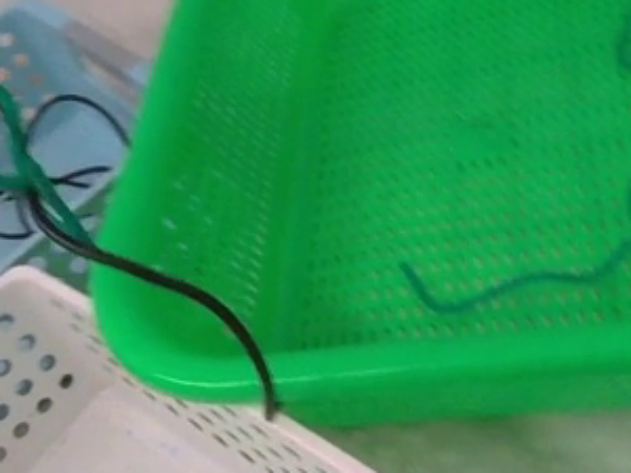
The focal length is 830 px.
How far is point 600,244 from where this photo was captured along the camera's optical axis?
1.175 feet

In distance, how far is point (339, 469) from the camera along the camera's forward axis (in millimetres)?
236

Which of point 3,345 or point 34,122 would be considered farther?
point 34,122

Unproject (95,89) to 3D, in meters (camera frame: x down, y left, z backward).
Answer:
(-0.086, 0.130, -0.488)

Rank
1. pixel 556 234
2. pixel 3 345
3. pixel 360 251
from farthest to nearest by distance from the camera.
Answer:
pixel 360 251 → pixel 556 234 → pixel 3 345

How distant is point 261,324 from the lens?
0.37 metres

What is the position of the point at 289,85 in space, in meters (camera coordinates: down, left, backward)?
(-0.084, 0.015, -0.470)

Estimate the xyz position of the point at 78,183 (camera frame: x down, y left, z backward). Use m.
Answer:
(-0.032, 0.143, -0.498)

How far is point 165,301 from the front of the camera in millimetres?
307

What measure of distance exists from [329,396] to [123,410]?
16.4 cm

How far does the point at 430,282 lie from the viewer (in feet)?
1.22

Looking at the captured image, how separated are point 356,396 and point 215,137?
0.579 feet

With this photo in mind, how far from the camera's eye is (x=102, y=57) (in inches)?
16.94

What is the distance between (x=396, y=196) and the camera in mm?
412

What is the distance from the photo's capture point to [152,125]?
1.143 feet

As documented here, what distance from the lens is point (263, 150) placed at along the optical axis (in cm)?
42.4

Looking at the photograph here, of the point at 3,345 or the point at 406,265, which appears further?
the point at 406,265

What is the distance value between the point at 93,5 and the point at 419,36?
0.960 feet

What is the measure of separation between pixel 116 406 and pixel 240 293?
82mm

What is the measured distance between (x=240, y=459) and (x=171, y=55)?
18.2 cm

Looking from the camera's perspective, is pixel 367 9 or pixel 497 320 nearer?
pixel 497 320

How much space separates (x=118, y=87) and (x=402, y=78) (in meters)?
0.16

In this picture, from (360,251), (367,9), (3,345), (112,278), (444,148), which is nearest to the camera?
(112,278)
